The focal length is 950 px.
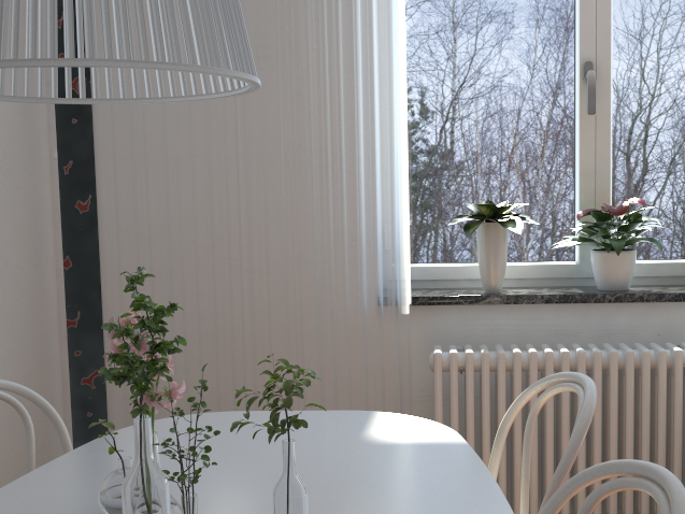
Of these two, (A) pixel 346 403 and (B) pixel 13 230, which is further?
(A) pixel 346 403

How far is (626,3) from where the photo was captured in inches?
130

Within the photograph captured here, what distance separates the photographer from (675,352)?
9.49 ft

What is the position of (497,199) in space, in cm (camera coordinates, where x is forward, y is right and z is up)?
(338, 55, 20)

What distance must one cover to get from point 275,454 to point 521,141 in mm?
1861

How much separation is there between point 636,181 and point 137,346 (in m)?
2.52

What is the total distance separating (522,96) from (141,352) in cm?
231

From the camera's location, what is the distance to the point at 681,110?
3302 mm

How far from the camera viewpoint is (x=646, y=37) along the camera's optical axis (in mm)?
3296

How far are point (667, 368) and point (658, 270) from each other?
48cm

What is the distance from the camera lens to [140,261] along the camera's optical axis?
10.4 ft

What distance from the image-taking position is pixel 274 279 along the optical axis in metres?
3.13

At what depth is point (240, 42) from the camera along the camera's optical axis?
2.64 feet

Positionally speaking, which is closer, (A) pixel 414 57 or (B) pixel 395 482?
(B) pixel 395 482

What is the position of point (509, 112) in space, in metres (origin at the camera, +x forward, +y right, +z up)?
(3.36, 0.59, 0.51)

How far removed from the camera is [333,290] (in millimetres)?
3117

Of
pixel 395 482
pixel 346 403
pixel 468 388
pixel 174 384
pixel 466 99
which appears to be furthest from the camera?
pixel 466 99

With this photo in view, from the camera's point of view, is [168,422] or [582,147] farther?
[582,147]

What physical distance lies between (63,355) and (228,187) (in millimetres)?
832

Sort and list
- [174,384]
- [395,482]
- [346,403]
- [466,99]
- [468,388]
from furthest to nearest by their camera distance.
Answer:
1. [466,99]
2. [346,403]
3. [468,388]
4. [395,482]
5. [174,384]

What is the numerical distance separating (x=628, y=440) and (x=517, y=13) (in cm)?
150

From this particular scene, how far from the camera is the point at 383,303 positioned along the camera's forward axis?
10.2 feet

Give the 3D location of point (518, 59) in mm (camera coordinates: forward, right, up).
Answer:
(3341, 617, 689)
